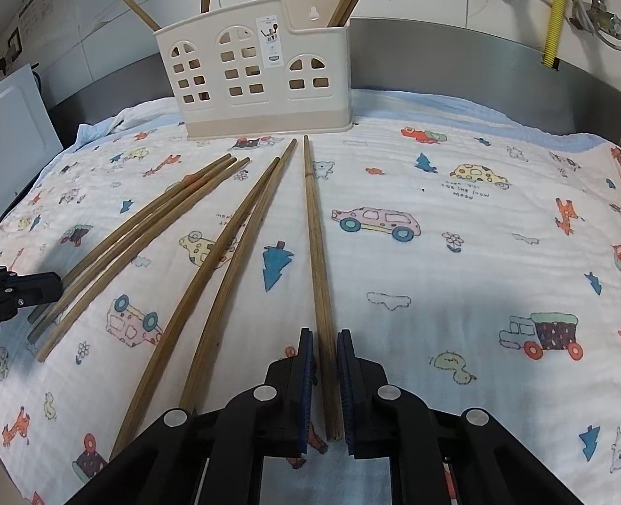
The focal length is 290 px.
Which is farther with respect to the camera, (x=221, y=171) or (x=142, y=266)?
(x=221, y=171)

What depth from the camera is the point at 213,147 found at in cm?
27.8

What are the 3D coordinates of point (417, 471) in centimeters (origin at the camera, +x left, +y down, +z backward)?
(-2.3, 4.7, -4.6)

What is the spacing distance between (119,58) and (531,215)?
2.110 ft

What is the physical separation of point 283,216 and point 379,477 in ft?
0.520

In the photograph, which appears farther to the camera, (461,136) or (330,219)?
(461,136)

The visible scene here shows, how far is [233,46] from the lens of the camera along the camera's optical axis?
21.0cm

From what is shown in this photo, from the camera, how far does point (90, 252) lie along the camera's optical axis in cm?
19.3

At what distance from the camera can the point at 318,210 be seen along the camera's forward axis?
189mm

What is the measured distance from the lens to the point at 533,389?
9.5cm

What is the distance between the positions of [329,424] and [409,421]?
0.051m

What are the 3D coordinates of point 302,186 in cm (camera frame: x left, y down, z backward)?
(0.6, -4.9, -21.0)

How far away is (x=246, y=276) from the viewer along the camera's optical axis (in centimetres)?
15.8

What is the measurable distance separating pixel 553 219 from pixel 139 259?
31.1 centimetres

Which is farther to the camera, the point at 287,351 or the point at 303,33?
the point at 303,33

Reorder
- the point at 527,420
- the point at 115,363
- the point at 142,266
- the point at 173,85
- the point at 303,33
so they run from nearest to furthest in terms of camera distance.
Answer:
the point at 527,420, the point at 115,363, the point at 142,266, the point at 303,33, the point at 173,85

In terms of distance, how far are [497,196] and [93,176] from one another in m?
0.448

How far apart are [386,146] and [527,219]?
13.8cm

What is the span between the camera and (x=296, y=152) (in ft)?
0.808

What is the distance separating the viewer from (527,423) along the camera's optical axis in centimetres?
8.5

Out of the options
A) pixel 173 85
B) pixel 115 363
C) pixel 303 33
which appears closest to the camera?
pixel 115 363

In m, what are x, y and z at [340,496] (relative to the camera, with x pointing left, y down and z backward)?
(-0.011, 0.093, -0.082)

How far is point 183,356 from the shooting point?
12.9cm
